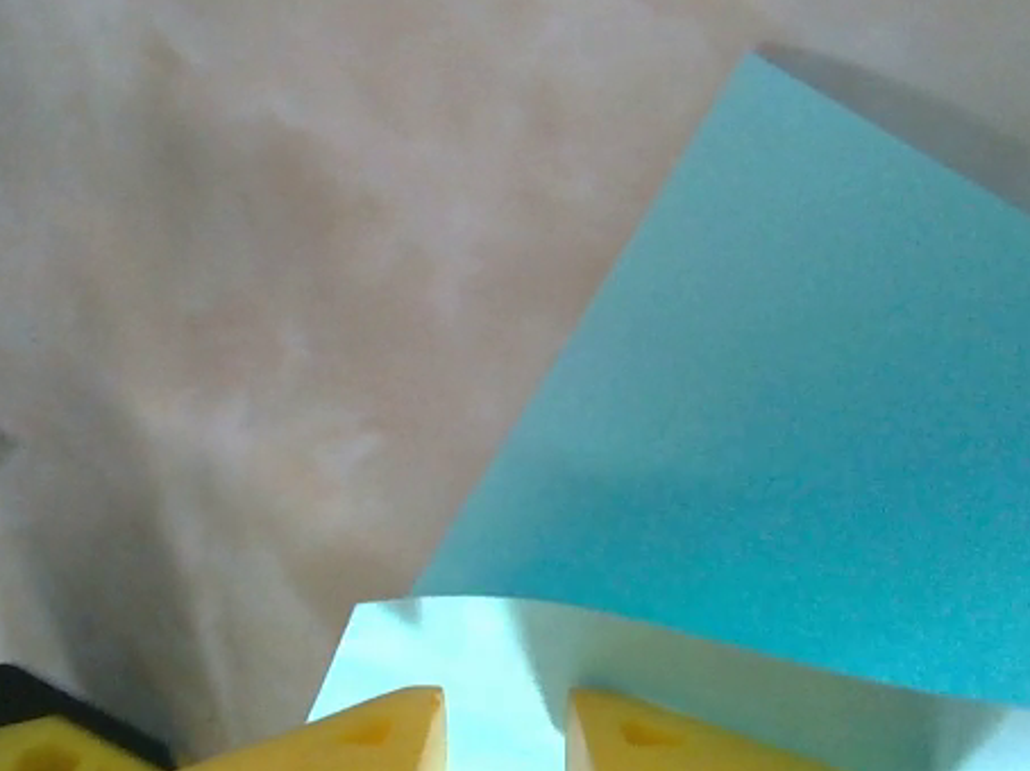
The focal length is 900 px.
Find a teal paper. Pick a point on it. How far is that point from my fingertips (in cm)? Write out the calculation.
Where the fingertips would meet: pixel (509, 732), depth ≈ 9.3 cm
Teal paper: pixel (858, 425), depth ≈ 9.3 cm
Ahead = object depth − fingertip depth = 9.3 − 9.3 = 0.0 cm
Right of the fingertips ≈ 3.7 cm
Down from the fingertips ≈ -3.2 cm
Distance = √(ahead² + right² + down²) = √(0.0² + 3.7² + (-3.2)²) = 4.9 cm
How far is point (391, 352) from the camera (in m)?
0.135
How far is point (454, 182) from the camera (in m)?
0.125
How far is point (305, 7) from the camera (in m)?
0.139
